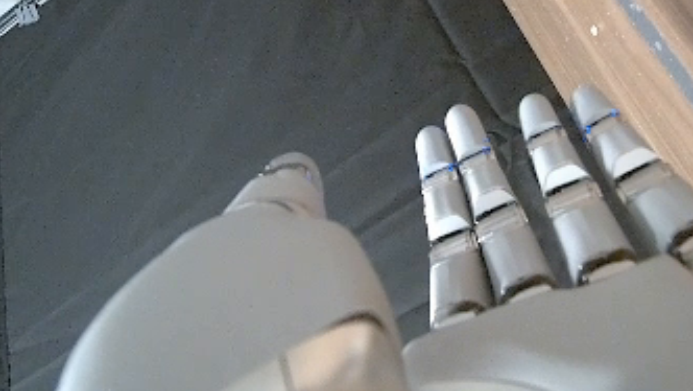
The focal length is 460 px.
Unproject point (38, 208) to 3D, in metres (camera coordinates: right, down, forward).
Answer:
(-0.466, 0.015, 0.865)

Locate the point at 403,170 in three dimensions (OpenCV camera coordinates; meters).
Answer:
(0.074, -0.029, 0.568)

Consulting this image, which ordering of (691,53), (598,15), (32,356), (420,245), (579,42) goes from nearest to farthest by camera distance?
(691,53)
(598,15)
(579,42)
(420,245)
(32,356)

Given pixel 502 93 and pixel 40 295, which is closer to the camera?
pixel 502 93

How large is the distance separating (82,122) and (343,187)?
1.684 feet

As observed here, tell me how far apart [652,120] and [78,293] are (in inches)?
30.32

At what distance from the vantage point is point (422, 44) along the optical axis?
1.988 ft

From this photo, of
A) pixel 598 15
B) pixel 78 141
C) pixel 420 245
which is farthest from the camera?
pixel 78 141

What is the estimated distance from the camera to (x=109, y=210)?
2.582 feet

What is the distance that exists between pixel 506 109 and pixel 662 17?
32.3 centimetres

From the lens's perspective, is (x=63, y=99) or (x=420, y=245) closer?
(x=420, y=245)

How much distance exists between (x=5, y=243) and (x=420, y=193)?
693 millimetres

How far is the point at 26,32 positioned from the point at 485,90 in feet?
3.067

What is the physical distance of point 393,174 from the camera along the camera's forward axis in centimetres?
57.4

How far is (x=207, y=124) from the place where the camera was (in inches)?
29.35

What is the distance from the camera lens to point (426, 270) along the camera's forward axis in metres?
0.521

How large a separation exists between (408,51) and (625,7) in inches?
15.39

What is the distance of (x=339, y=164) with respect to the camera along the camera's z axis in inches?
24.27

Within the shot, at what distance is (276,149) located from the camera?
672mm

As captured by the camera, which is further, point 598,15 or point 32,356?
point 32,356

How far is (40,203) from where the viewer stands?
866mm

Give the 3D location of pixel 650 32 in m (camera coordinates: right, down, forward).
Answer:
(0.167, -0.083, 0.224)

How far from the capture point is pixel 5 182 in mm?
926
